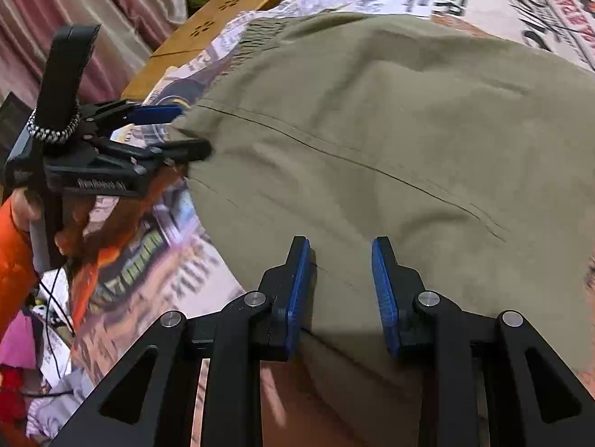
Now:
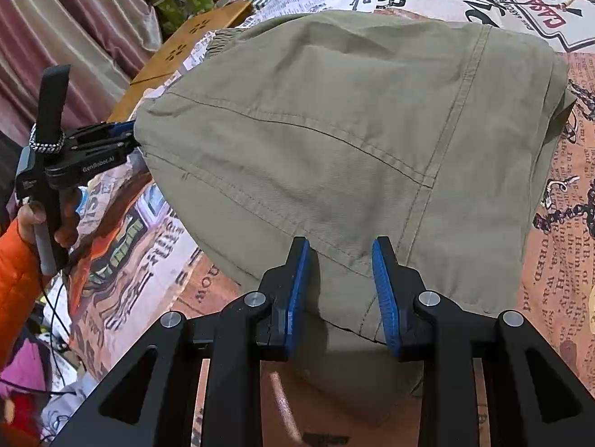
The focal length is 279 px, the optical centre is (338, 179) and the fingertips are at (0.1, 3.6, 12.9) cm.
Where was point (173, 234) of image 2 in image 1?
[204, 264]
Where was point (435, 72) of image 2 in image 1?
[510, 100]
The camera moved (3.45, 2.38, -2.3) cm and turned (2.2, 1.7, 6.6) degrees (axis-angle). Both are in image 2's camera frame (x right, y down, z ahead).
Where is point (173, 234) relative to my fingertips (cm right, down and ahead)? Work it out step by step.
Same point in image 1: (204, 264)
Lens distortion: significant, but it mostly cancels in the depth
With the camera's turn undone = (204, 264) rotated by (-2.2, -1.7, -6.6) degrees = (203, 293)
Parallax in y = 293 - 234 = 59 px
Pixels from centre = 293 - 179 = 114 px
Depth = (focal length * move down - pixels from centre * move ahead) / parallax = (279 * 2.38 - 114 * (-2.3)) / 59 = (664.02 - (-262.2)) / 59 = 926.22 / 59 = 15.7 cm
Right of the camera: about -10.8 cm
Down from the camera: about 3.6 cm
From the fingertips = (right, down, depth) - fingertips = (-10.8, 3.6, 15.7) - (0.1, 3.6, 12.9) = (-10.9, 0.0, 2.8) cm
Would closing now pinch that exact spot? no
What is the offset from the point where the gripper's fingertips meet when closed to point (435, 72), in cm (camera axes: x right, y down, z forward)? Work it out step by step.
Same point in image 1: (510, 100)
Lens distortion: too large to triangulate
Estimated depth: about 16.2 cm
Right of the camera: about 6.2 cm
Down from the camera: about -6.9 cm
From the fingertips = (right, down, depth) - fingertips = (6.2, -6.9, 16.2) - (0.1, 3.6, 12.9) = (6.1, -10.5, 3.3) cm
Would closing now pinch that exact spot? no
